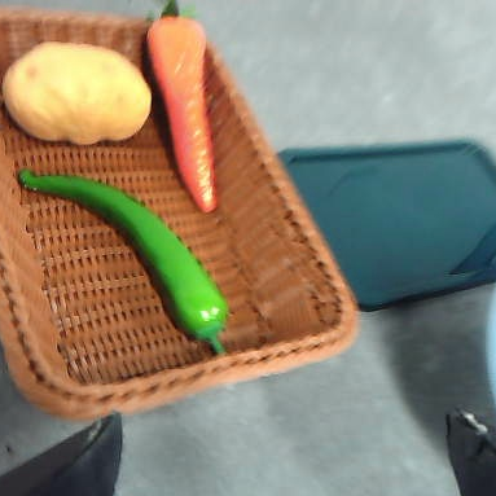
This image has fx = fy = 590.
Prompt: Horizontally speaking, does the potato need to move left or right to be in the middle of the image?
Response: Right

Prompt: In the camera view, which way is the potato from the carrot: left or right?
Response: Left

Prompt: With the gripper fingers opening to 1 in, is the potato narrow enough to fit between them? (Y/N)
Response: N

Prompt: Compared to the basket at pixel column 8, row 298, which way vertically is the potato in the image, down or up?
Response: Up

